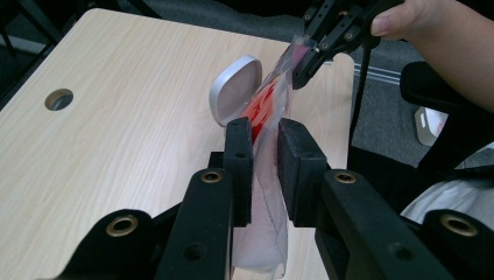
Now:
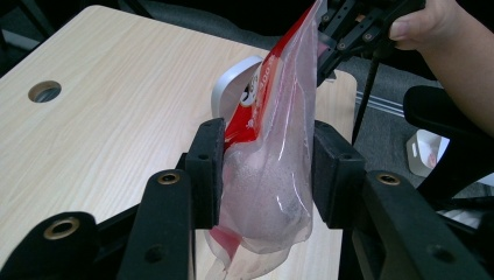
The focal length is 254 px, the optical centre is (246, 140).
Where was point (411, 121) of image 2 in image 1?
[408, 99]
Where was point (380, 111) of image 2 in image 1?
[387, 83]
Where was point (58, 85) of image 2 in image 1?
[70, 92]
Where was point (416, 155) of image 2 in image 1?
[425, 126]
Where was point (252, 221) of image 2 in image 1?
hidden
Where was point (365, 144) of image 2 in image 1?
[372, 118]
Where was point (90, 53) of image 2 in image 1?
[95, 57]
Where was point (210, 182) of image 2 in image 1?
on the gripper
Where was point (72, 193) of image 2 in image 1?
[96, 191]
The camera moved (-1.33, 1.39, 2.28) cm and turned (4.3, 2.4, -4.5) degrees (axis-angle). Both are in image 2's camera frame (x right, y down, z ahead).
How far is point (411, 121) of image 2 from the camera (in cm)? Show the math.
In image 1: (408, 99)
Lens distortion: small
Corrected for the turn = (408, 99) rotated by (-4.3, -2.4, 4.5) degrees = (394, 131)
Shift in x = 394 − 411 = -17 px
Pixels from centre = 394 − 246 = 148 px
Depth = (focal length × move right − pixels from centre × move ahead) / shift = (254 × (-1.33) − 148 × 2.28) / (-17) = (-337.82 − 337.44) / (-17) = -675.26 / (-17) = 39.7 cm
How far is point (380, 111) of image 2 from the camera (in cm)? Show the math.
In image 1: (387, 83)
Lens distortion: small
Corrected for the turn = (387, 83) rotated by (-4.3, -2.4, 4.5) degrees = (375, 114)
Shift in x = 375 − 380 = -5 px, too small to triangulate
Depth ≈ 126.4 cm
